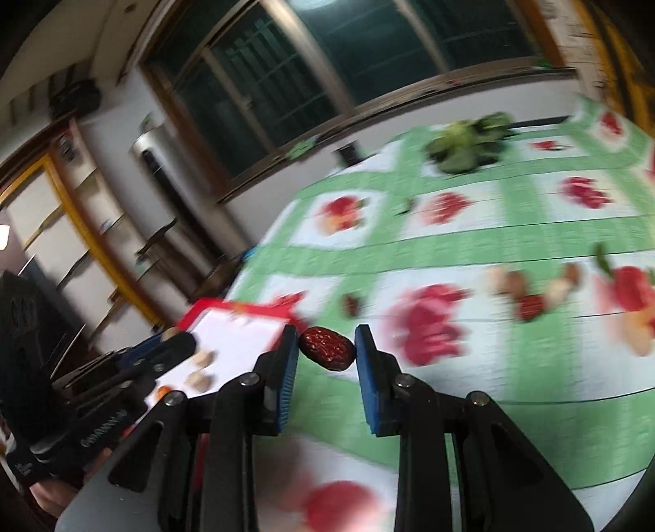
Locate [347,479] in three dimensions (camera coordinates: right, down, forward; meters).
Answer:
(0.015, 0.140, 0.125)

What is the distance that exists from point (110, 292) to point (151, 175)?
3.177 feet

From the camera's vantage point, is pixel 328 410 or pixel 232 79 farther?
pixel 232 79

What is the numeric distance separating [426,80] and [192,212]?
5.805ft

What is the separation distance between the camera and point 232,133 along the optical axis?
5.500 ft

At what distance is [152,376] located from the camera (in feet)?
0.39

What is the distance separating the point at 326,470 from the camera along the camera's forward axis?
0.448 feet

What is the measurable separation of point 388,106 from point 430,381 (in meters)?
1.36

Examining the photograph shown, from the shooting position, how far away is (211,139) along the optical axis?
5.836ft

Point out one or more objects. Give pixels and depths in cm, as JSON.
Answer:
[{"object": "tray", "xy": [229, 332], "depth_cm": 33.7}, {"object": "red date", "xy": [326, 349], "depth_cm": 10.8}]

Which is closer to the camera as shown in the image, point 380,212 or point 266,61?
point 380,212

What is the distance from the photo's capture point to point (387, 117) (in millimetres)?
1111

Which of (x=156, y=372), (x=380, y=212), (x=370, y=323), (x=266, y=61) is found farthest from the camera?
(x=266, y=61)

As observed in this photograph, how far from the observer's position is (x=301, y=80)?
51.36 inches

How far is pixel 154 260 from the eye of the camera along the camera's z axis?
148.1 centimetres

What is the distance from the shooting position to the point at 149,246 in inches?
55.74

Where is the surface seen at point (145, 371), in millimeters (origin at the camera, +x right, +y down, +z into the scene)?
(-110, 62, 117)

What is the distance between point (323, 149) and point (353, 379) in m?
1.44
